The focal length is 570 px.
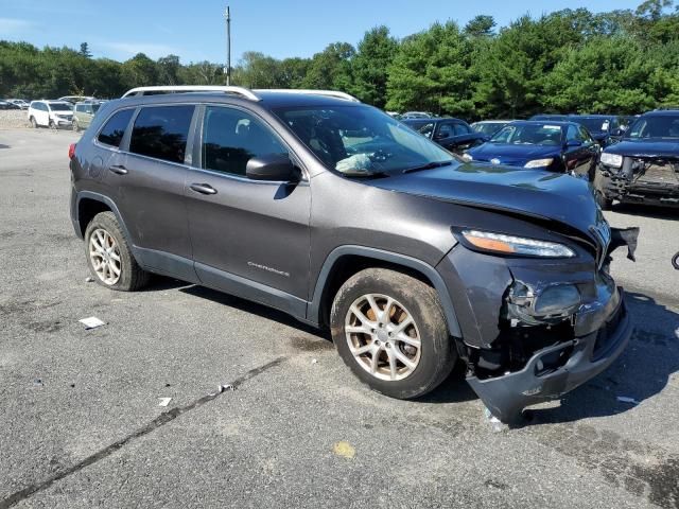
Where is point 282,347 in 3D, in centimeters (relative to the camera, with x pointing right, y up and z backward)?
(-42, -69, -421)

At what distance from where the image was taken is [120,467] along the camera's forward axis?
2799 mm

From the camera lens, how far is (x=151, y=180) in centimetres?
453

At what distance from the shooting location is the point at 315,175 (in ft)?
11.7

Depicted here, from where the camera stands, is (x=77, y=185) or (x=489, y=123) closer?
(x=77, y=185)

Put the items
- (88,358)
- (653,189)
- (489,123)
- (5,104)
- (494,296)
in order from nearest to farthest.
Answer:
(494,296) < (88,358) < (653,189) < (489,123) < (5,104)

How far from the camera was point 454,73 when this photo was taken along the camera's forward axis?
158 ft

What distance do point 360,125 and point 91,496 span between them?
2.98 m

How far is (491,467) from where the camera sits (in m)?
2.81

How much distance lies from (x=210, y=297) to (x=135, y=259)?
2.46 ft

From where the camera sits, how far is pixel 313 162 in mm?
3600

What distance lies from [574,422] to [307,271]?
1803 millimetres

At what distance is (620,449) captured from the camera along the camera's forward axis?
2957mm

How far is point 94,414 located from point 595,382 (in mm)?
3101

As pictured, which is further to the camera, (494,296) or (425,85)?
(425,85)

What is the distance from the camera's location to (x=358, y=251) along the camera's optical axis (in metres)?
3.31

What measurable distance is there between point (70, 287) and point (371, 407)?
361cm

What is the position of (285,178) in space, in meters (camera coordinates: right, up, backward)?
(-0.34, 0.48, -3.61)

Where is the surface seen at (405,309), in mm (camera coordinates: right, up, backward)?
(375, -309, -3195)

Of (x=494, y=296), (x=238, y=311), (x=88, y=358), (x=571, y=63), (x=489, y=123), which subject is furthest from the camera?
(x=571, y=63)

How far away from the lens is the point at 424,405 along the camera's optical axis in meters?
3.38

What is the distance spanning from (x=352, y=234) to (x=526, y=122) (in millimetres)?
9360

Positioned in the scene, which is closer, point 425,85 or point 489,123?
point 489,123
